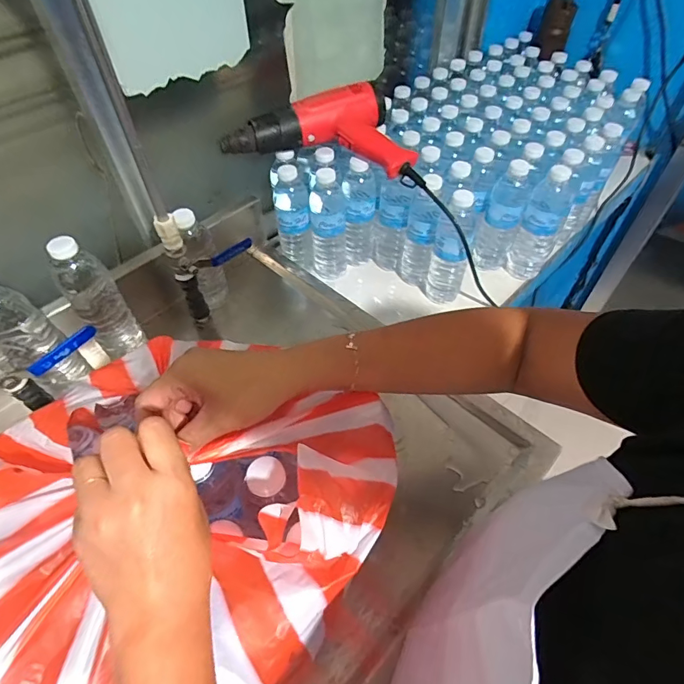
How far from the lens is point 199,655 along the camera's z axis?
0.24 meters

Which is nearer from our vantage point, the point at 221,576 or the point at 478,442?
the point at 221,576

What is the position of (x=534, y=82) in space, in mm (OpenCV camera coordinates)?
(392, -529, 874)

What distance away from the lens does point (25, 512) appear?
32.6 centimetres

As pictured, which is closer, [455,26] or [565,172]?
[565,172]

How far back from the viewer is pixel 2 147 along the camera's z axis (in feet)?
2.30

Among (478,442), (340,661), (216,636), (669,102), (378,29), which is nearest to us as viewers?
(216,636)

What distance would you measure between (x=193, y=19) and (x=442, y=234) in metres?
0.45

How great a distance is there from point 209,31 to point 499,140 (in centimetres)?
49.0

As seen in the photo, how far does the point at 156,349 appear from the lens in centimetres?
41.0

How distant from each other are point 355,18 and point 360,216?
0.35 m

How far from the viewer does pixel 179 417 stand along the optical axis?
349 mm

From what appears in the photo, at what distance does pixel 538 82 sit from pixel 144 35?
2.405 feet

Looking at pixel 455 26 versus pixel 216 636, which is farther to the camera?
pixel 455 26

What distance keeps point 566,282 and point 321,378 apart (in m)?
1.26

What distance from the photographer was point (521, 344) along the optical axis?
0.37 metres

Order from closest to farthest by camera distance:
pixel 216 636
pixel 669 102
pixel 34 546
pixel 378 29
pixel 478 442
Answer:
pixel 216 636 < pixel 34 546 < pixel 478 442 < pixel 378 29 < pixel 669 102

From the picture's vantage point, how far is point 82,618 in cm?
28.1

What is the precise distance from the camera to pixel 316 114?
66.9cm

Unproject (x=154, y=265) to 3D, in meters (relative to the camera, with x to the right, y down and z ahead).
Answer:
(-0.303, -0.124, 0.693)

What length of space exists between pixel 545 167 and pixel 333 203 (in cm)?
36.5

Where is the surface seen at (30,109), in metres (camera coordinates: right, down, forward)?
(-0.499, -0.372, 0.688)

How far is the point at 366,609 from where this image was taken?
1.516 ft
